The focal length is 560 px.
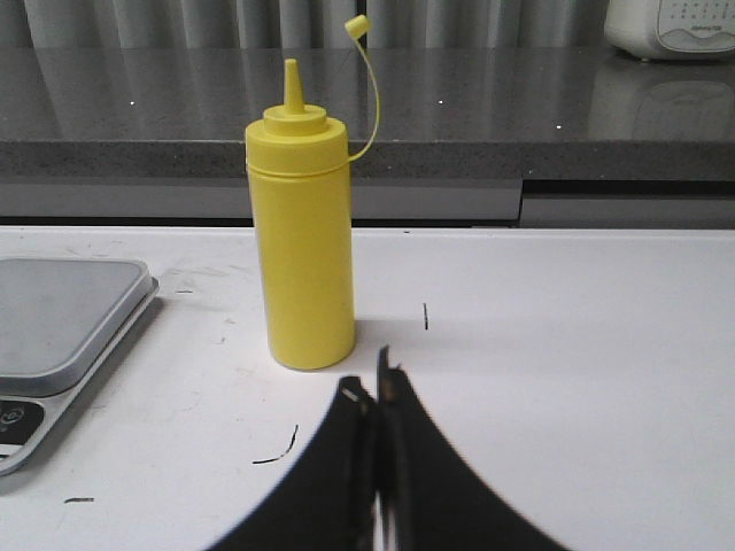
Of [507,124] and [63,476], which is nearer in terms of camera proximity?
[63,476]

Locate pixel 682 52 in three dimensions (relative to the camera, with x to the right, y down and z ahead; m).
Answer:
(0.479, -0.315, 0.857)

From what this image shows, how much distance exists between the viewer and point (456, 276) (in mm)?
506

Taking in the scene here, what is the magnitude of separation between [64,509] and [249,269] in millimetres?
262

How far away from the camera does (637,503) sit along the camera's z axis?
0.965ft

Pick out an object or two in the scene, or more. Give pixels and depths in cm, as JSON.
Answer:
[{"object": "bottle", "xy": [301, 235], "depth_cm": 34.0}, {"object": "white appliance", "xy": [672, 25], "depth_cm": 84.1}]

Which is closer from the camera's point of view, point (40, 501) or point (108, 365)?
point (40, 501)

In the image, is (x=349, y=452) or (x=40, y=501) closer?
(x=349, y=452)

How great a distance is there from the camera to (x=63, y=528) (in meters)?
0.288

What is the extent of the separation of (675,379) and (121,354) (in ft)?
1.264

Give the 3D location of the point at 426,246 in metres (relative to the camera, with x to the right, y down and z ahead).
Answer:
(0.062, -0.016, 0.559)

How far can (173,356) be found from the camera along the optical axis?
411 millimetres

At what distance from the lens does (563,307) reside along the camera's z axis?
458 millimetres

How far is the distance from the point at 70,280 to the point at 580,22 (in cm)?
99.2

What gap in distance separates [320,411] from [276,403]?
30mm

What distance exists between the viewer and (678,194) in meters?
0.580

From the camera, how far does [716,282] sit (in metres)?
0.487

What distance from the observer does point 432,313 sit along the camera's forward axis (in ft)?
1.490
